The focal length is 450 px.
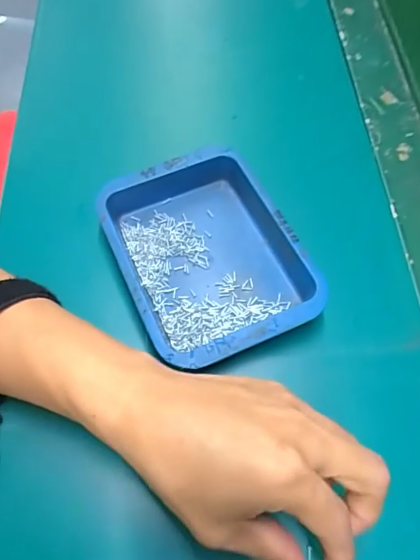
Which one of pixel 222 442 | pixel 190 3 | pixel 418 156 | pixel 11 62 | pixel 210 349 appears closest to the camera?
pixel 222 442

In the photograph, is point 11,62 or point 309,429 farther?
point 11,62

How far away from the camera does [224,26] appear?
0.590m

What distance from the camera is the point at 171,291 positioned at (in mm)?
317

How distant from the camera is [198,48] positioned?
0.642 m

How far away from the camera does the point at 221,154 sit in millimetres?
349

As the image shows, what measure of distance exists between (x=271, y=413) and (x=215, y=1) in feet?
1.708

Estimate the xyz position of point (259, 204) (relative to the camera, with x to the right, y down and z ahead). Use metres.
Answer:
(0.036, -0.055, 0.334)

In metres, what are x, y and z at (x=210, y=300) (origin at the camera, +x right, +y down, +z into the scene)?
(0.000, 0.015, 0.313)

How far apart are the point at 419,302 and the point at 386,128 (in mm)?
165

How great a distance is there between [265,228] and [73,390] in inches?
7.08

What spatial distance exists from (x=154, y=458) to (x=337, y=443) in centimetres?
8.3

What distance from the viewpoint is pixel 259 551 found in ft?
0.672

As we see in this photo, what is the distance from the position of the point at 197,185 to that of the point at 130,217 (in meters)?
0.060

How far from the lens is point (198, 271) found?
327 millimetres

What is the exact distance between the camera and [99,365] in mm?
221

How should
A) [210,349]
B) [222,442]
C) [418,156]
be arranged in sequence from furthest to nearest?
[418,156] → [210,349] → [222,442]

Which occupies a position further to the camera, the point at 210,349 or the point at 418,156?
the point at 418,156

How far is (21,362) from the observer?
8.99 inches

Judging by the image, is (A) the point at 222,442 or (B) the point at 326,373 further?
(B) the point at 326,373

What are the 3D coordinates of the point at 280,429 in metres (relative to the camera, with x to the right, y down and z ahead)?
(0.031, 0.066, 0.198)

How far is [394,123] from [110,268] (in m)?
0.276

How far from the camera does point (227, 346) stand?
0.277 meters
